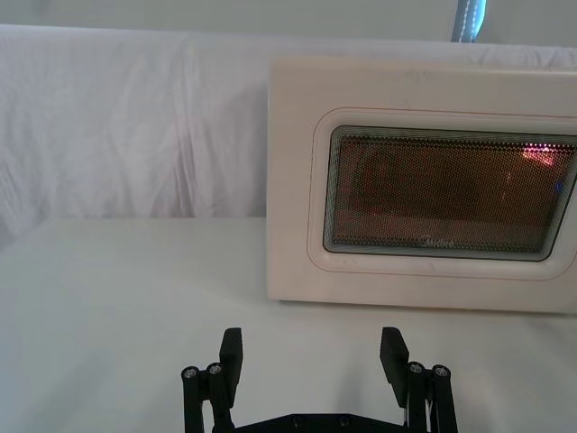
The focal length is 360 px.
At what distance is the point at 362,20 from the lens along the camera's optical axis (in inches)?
32.39

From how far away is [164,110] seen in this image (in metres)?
0.612

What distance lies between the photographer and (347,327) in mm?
368

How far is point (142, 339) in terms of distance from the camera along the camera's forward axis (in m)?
0.348

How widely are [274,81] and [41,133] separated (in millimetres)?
519

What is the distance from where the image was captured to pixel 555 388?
304 millimetres

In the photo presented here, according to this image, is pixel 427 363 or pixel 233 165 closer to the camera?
pixel 427 363

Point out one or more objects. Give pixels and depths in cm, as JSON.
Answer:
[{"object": "door", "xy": [293, 180], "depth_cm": 32.9}]

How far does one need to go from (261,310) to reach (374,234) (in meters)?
0.148

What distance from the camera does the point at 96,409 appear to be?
10.95 inches

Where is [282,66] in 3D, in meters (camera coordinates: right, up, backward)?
(-0.007, 0.124, -0.292)

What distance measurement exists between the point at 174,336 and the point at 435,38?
2.838ft

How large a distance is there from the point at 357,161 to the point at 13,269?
448 millimetres

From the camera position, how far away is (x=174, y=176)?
0.656 meters

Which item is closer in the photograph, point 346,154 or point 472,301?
point 346,154

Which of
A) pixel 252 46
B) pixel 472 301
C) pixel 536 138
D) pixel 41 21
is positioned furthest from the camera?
pixel 41 21

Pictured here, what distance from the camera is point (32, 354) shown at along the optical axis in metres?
0.326

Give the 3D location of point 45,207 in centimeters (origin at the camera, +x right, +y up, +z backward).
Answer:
(-45.1, 2.0, -65.2)
